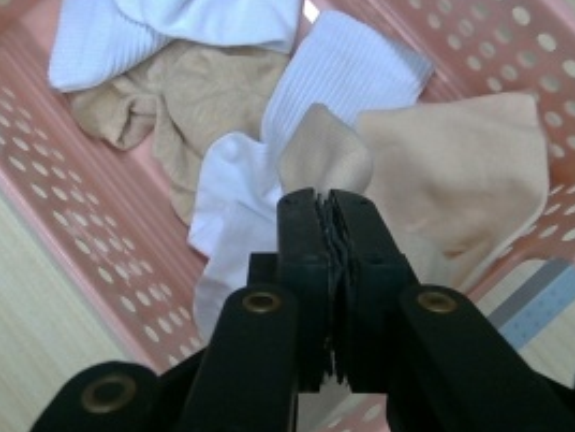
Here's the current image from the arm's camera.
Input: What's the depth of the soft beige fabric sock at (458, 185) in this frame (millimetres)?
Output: roughly 208 millimetres
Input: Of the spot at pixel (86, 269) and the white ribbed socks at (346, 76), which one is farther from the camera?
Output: the white ribbed socks at (346, 76)
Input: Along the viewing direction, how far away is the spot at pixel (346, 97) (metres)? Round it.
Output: roughly 0.24 metres
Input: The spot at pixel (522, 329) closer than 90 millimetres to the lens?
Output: no
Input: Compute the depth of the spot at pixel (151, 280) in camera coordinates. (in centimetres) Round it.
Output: roughly 22 centimetres
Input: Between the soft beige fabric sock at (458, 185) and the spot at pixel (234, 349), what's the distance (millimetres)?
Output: roughly 170 millimetres
